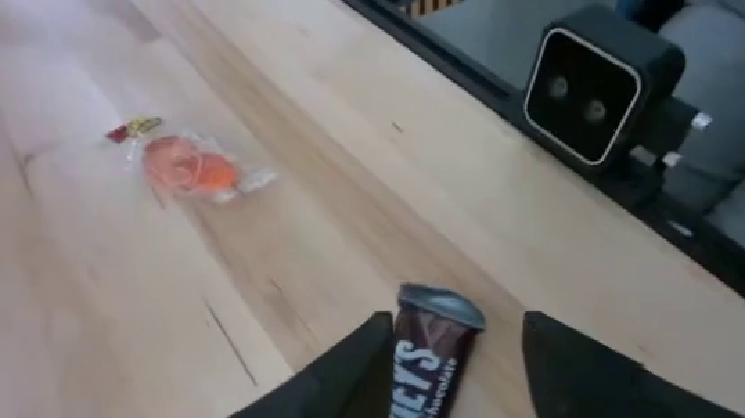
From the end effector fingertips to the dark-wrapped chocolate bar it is 3.9 cm.
